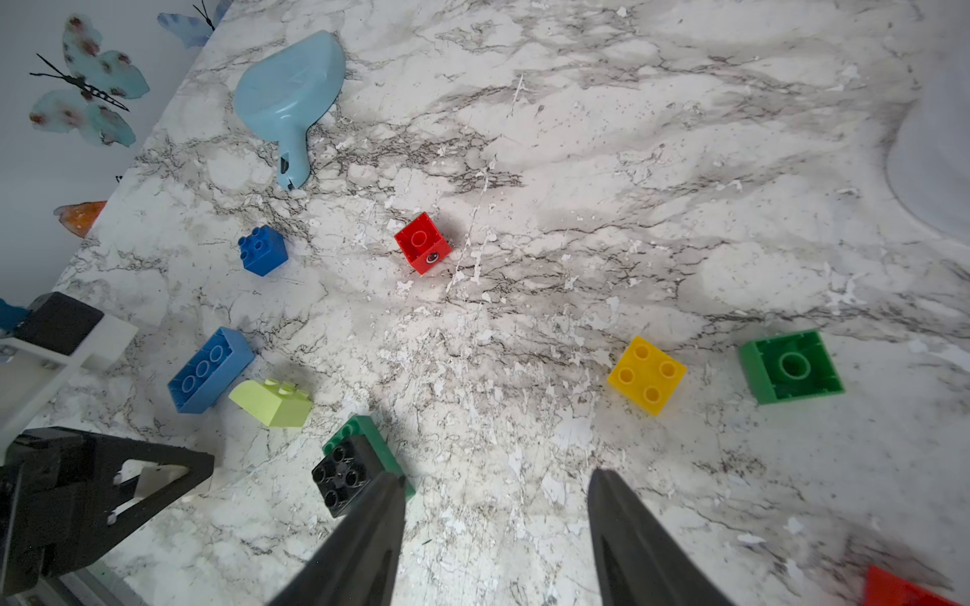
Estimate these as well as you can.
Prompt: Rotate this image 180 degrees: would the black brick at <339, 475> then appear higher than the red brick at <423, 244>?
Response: Yes

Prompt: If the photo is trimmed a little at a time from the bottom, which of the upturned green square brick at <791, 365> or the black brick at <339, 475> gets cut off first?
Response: The black brick

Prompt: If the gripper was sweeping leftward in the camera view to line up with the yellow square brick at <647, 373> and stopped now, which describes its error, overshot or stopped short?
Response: Overshot

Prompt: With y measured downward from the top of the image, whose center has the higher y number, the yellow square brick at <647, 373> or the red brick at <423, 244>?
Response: The yellow square brick

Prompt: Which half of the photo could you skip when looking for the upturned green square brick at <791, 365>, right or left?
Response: Left

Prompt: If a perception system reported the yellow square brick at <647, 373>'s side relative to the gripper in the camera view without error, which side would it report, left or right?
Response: Right

